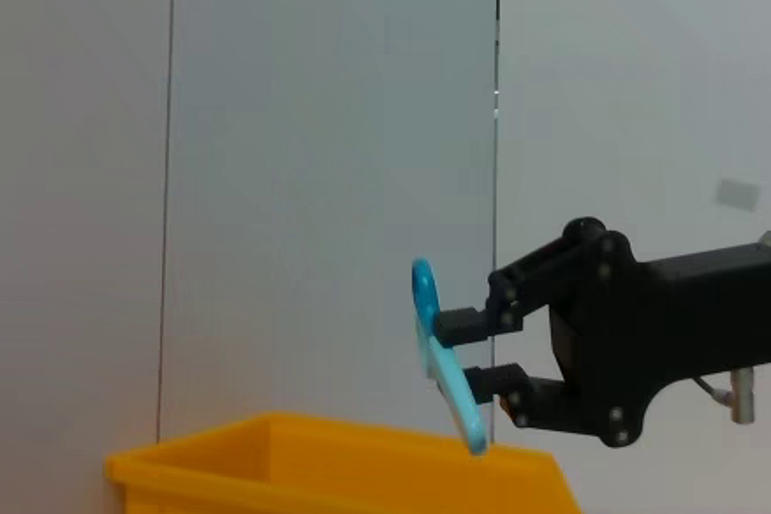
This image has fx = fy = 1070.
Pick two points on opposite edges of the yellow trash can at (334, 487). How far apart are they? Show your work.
Physical size ≈ 22.4 cm
Endpoints: (124, 487), (567, 487)
Size in the image = 567 − 124 = 443 px
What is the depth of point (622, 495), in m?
0.851
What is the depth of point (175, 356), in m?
0.584
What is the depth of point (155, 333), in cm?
57.1
